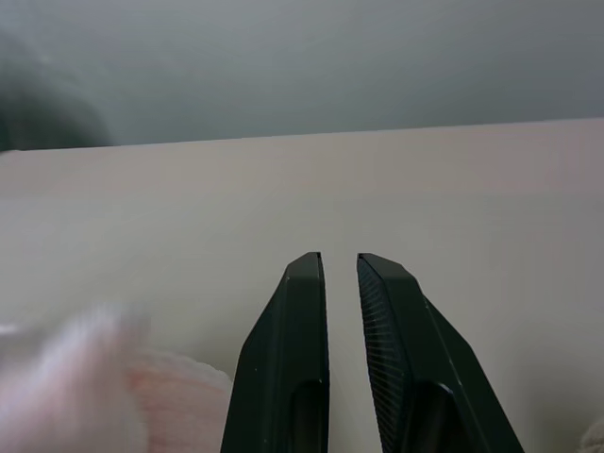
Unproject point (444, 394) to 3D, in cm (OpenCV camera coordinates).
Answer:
(2.3, 2.7, 5.8)

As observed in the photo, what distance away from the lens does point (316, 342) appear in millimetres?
62

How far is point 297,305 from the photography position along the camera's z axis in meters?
0.069

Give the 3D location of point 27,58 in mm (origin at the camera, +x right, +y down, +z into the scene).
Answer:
(-628, -393, 857)

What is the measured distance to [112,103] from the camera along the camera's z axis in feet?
2.847

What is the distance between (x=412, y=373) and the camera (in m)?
0.059

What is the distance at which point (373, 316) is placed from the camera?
0.258ft

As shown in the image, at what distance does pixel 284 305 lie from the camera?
70 mm

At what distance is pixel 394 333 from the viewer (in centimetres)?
6.5

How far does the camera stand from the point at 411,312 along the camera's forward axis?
0.224ft

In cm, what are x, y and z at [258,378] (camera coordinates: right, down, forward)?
(-0.6, 2.5, 6.0)

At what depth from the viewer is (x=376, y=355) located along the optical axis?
2.93 inches
